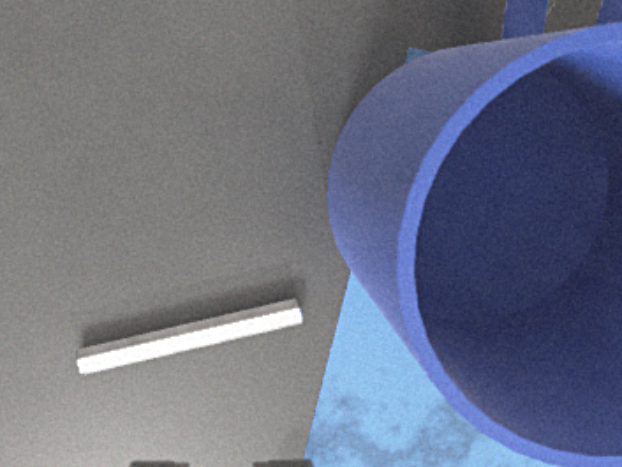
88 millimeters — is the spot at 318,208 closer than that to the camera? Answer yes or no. No.
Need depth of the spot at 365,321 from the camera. It's roughly 221 millimeters from the lens.
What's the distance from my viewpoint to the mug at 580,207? 218 millimeters from the camera.
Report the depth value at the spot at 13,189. I'd estimate 199 millimeters.
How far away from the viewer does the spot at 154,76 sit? 198 millimeters.
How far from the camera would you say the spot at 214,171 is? 206 millimeters from the camera.
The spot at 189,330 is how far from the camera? I'd estimate 209 millimeters.
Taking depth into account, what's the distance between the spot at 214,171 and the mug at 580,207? Around 105 millimeters, point to point.
